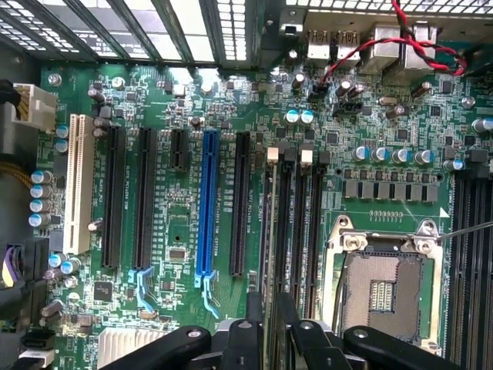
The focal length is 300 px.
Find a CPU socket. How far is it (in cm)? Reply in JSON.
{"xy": [383, 289], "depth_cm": 19.6}
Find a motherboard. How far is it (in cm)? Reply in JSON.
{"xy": [186, 232], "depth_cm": 19.9}
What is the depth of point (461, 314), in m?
0.196
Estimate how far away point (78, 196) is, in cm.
18.4
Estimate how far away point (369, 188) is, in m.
0.193
